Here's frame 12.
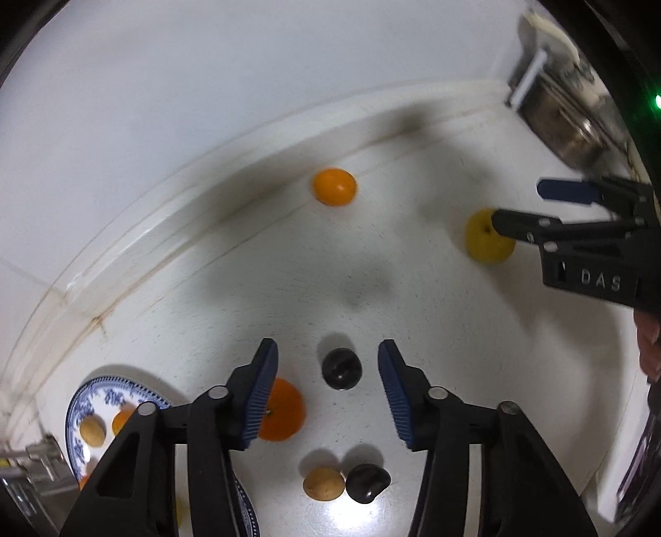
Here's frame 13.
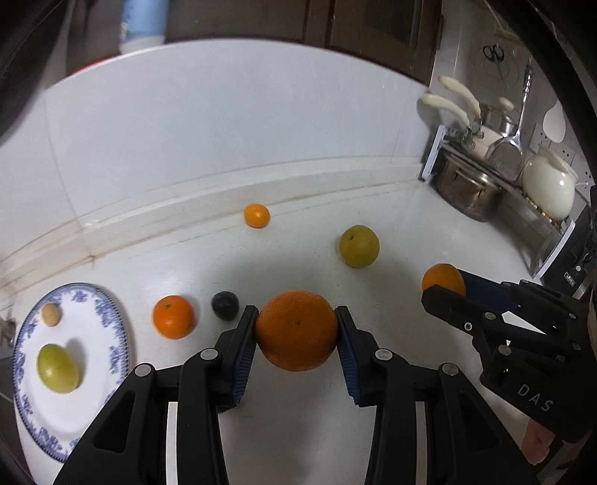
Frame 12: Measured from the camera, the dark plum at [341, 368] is 14.7 centimetres away.
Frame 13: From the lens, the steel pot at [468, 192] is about 39.3 centimetres away.
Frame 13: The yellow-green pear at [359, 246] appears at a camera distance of 24.6 centimetres.
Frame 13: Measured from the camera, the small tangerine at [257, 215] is 29.2 centimetres away.
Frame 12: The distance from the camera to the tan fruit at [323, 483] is 12.2 centimetres.
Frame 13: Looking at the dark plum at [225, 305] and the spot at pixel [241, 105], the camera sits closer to the dark plum at [225, 305].
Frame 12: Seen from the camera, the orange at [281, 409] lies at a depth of 13.0 centimetres.
